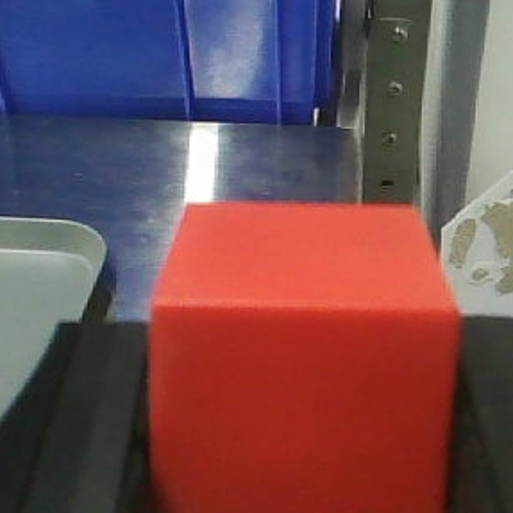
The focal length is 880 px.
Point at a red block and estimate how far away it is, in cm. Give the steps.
Location: (306, 329)
Edge pixels: (151, 382), (453, 388)
Apparent span = √((453 − 151)² + (388 − 382)²) = 302 px
True span ≈ 3.4 cm
Distance from the camera = focal length × true span ÷ apparent span = 880 × 3.4 ÷ 302 = 9.9 cm
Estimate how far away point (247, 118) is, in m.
0.630
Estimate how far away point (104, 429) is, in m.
0.093
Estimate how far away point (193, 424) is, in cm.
9.7
